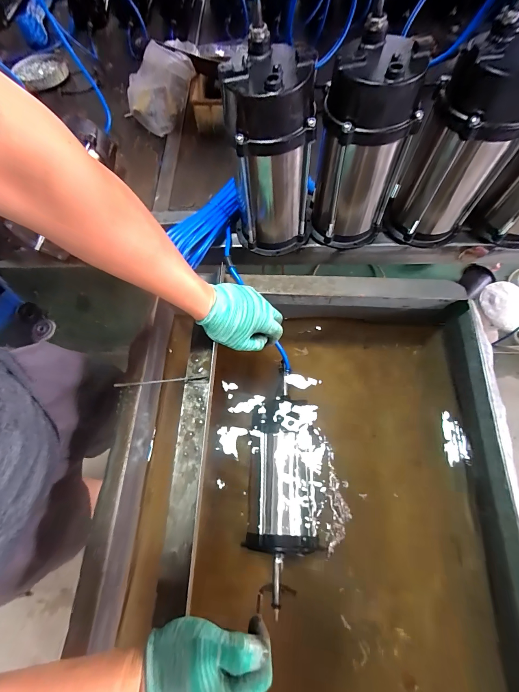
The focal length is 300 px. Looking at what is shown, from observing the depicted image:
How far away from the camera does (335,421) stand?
2.011ft

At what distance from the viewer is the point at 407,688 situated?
448 millimetres

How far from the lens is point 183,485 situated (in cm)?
41.8

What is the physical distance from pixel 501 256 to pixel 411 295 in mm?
227

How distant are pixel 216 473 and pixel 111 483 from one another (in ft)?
0.538

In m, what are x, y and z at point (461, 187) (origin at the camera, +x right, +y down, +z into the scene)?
(0.309, -0.242, 0.473)

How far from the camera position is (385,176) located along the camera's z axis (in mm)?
456

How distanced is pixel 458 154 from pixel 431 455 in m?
0.503

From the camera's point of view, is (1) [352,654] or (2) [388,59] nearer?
(2) [388,59]

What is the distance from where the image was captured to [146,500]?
532 mm

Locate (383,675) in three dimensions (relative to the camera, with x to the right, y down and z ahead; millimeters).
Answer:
(193, 517, 450)

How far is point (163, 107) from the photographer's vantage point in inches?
28.66

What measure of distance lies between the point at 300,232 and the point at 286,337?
211 mm

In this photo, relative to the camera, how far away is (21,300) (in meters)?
1.395

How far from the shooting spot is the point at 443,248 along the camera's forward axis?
1.862 feet

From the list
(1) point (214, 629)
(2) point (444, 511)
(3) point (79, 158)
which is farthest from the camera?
(2) point (444, 511)

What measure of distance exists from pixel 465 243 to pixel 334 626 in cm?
71.2

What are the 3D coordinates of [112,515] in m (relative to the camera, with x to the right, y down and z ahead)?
(-0.203, 0.234, 0.404)

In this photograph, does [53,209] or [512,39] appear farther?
[512,39]

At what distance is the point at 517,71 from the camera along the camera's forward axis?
35.8 cm

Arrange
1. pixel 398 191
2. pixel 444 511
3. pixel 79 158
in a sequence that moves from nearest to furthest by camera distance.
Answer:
pixel 79 158 → pixel 444 511 → pixel 398 191

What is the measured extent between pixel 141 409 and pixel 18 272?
1.361m

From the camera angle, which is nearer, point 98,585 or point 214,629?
point 214,629
